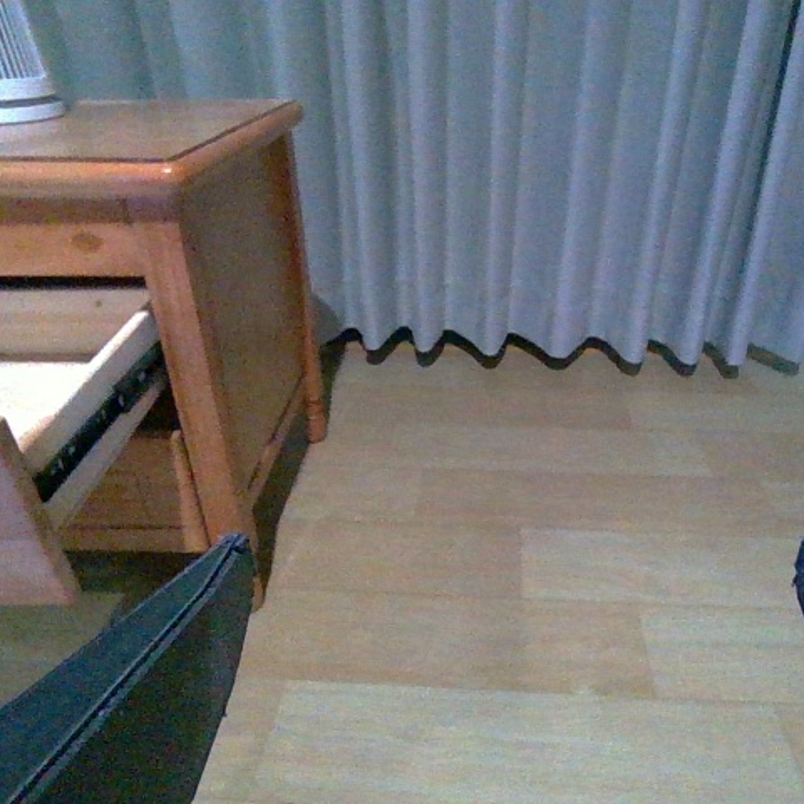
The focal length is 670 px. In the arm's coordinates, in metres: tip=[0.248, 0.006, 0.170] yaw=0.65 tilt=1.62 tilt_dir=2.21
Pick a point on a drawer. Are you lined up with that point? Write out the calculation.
Drawer: at (15, 453)
Spot straight below the gripper: below the picture
Error right in the picture ~ -0.269 m
Error up in the picture ~ 0.246 m
Picture right, in the arm's axes = (cos(yaw), sin(yaw)) = (cos(0.65), sin(0.65)) = (0.796, 0.605)
Picture up, in the arm's axes = (-sin(yaw), cos(yaw)) = (-0.605, 0.796)
Move = error right * picture right + error up * picture up = -0.269 * (0.796, 0.605) + 0.246 * (-0.605, 0.796) = (-0.363, 0.033) m
Goal = tip + move = (0.248, 0.006) + (-0.363, 0.033) = (-0.115, 0.039) m
Distance to move = sqrt((-0.363)**2 + 0.033**2) = 0.364 m
Lined up (within 0.02 m)? 0.364 >= 0.02, so no
